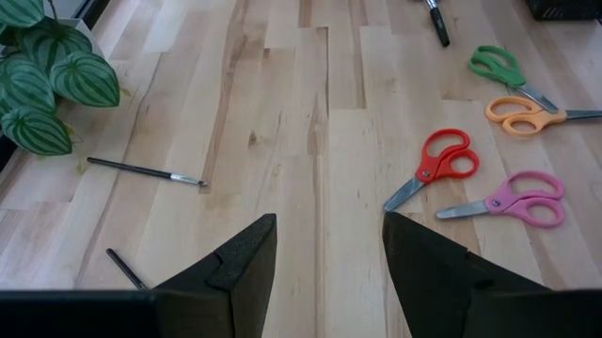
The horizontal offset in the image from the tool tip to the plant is 268mm to the left.
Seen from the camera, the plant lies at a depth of 307mm.
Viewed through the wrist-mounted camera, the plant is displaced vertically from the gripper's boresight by 51mm up.
